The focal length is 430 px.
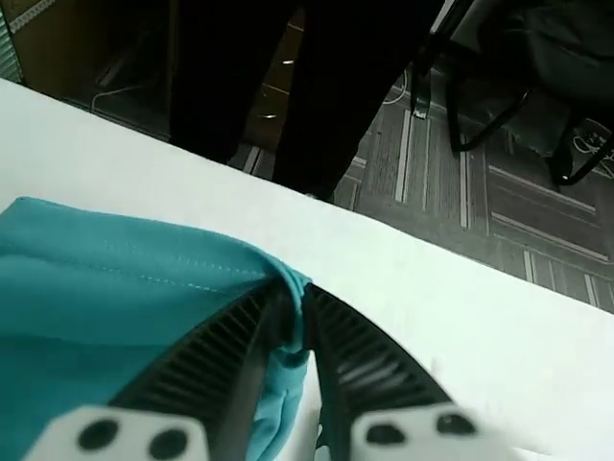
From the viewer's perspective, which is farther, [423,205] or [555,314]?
[423,205]

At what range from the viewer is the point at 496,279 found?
0.346m

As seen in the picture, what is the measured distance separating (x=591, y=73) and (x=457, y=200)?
58.5cm

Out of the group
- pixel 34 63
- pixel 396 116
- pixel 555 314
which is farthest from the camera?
pixel 396 116

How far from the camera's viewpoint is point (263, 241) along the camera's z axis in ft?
0.986

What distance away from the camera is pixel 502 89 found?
5.889ft

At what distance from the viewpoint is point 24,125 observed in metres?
0.292

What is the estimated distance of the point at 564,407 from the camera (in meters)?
0.303

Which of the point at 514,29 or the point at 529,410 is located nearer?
the point at 529,410

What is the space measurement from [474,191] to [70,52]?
1.285 metres

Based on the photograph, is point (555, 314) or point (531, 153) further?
point (531, 153)

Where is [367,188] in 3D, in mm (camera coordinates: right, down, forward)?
(163, -130, 1329)

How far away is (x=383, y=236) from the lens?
33.4 cm

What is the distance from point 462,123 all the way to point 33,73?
1371 millimetres

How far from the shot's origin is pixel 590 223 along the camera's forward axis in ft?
5.163

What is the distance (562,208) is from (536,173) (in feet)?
0.538

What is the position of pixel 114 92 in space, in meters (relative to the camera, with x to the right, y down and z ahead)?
(-0.586, -0.404, 1.271)

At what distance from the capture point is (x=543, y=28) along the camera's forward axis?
1418mm

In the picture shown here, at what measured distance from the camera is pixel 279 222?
0.313 m

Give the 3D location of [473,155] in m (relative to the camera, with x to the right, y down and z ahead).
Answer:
(0.576, -0.276, 1.578)

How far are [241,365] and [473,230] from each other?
4.503 feet

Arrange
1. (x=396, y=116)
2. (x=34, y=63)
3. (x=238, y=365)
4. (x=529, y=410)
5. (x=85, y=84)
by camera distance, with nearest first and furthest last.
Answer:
(x=238, y=365) < (x=529, y=410) < (x=34, y=63) < (x=85, y=84) < (x=396, y=116)

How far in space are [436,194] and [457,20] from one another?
69.3 centimetres
